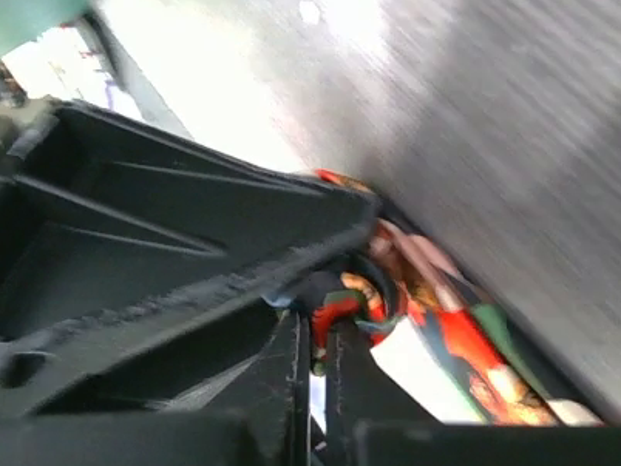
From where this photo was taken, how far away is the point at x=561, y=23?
0.070 m
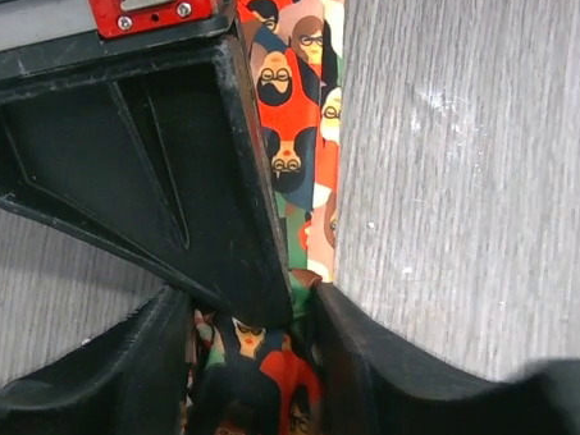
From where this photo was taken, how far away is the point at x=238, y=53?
0.098 m
